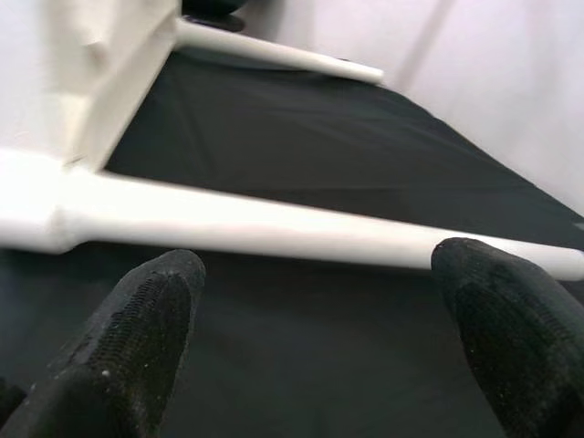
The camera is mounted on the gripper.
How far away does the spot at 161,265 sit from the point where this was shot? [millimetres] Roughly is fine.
84 millimeters.

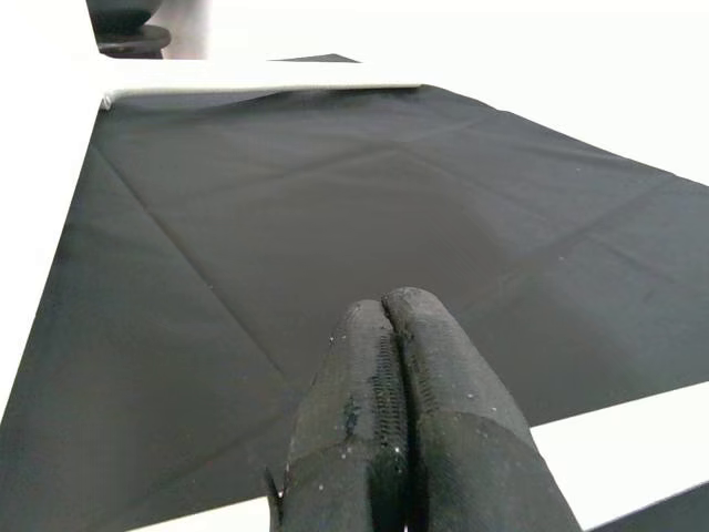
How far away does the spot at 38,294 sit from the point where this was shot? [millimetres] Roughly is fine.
256 millimeters.

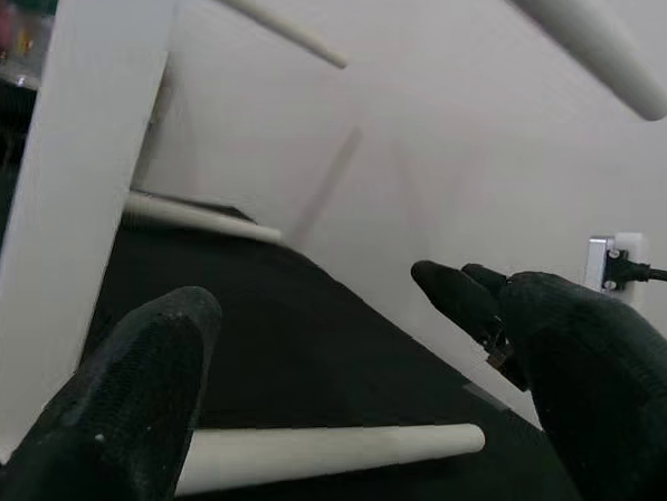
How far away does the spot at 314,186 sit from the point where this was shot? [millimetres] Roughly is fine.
952 millimeters.

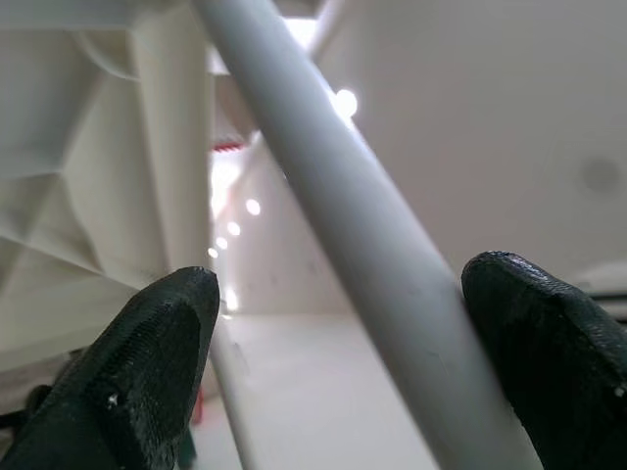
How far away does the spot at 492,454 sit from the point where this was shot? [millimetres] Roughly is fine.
75 millimeters.

